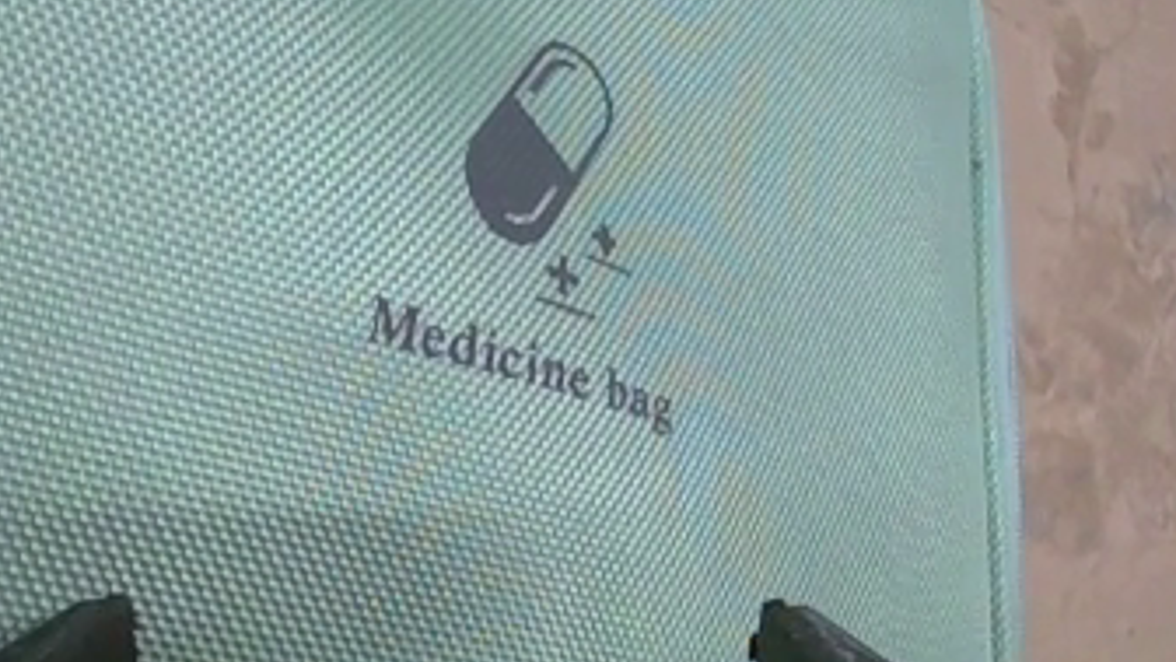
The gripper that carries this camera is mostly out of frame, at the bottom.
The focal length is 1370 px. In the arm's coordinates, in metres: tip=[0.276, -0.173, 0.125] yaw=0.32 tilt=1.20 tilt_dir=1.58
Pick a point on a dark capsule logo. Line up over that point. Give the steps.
Dark capsule logo: at (544, 141)
Where the gripper would land: (344, 647)
Error right in the picture ~ 0.029 m
Error up in the picture ~ 0.074 m
Picture right, in the arm's axes = (cos(yaw), sin(yaw)) = (cos(0.32), sin(0.32)) = (0.949, 0.315)
Picture up, in the arm's axes = (-sin(yaw), cos(yaw)) = (-0.315, 0.949)
Move = error right * picture right + error up * picture up = 0.029 * (0.949, 0.315) + 0.074 * (-0.315, 0.949) = (0.004, 0.079) m
New position = tip + move = (0.276, -0.173) + (0.004, 0.079) = (0.280, -0.094) m
Length of the move = sqrt(0.004**2 + 0.079**2) = 0.079 m
Lined up already (within 0.02 m)? 0.079 >= 0.02, so no
